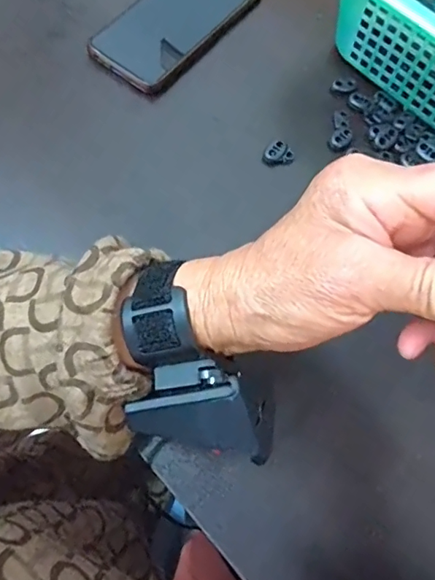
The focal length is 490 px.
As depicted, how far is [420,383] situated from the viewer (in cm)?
33.2

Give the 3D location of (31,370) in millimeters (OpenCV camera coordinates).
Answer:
(-95, 40, 249)

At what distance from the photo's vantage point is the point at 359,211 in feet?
0.614

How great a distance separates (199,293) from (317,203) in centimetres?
6.7

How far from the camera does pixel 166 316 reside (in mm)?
225

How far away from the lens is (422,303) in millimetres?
183

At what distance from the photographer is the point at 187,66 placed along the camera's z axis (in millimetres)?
394

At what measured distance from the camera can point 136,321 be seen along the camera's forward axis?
23.1cm

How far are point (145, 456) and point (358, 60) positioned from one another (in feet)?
1.118

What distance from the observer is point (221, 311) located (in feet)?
0.712

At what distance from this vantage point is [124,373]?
23.6 cm

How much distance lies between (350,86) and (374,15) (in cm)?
6.3

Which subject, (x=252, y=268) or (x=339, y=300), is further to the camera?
(x=252, y=268)

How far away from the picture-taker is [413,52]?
1.118 feet

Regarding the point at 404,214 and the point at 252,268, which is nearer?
the point at 404,214

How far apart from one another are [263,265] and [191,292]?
40 mm

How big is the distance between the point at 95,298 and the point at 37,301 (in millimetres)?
44

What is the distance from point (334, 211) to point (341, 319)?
1.64 inches

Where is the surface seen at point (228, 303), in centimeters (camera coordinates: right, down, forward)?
(0.5, 0.5, 21.4)

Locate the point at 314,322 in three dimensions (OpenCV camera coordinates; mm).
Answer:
(38, 12, 197)
